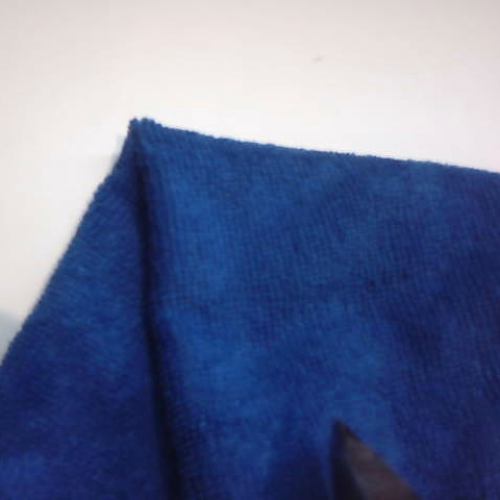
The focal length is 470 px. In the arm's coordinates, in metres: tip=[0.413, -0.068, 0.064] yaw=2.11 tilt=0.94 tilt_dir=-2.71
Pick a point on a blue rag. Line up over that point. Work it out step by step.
Blue rag: at (245, 296)
Spot straight below the gripper: (140, 444)
Offset right in the image ≈ 0.024 m
Offset up in the image ≈ 0.037 m
Image right, in the arm's axes = (cos(yaw), sin(yaw)) = (cos(2.11), sin(2.11)) = (-0.513, 0.858)
Image up, in the arm's axes = (-sin(yaw), cos(yaw)) = (-0.858, -0.513)
Move = offset right * image right + offset up * image up = 0.024 * (-0.513, 0.858) + 0.037 * (-0.858, -0.513) = (-0.044, 0.002) m
Target = tip + move = (0.413, -0.068) + (-0.044, 0.002) = (0.369, -0.066) m
Length of the move = sqrt((-0.044)^2 + 0.002^2) = 0.044 m
Lined up to begin with (within 0.02 m)? 0.044 >= 0.02, so no
